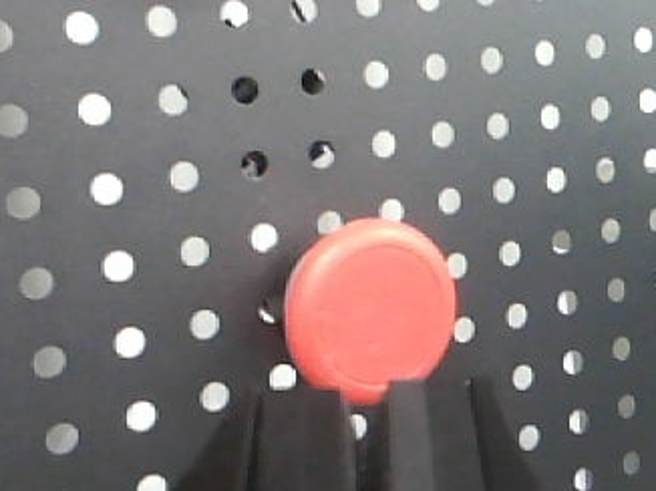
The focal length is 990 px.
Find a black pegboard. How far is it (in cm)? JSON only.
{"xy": [3, 123], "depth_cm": 19.0}
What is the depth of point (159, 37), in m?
0.201
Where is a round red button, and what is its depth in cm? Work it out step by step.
Position in the image: (369, 306)
Edge pixels: (289, 347), (448, 270)
Span in the image = sqrt((448 - 289)^2 + (347 - 270)^2) = 177 px
Real span ≈ 3.8 cm
Distance = focal length * real span / span in the image = 990 * 3.8 / 177 = 21.3 cm
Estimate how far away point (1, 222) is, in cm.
19.2
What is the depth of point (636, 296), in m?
0.269
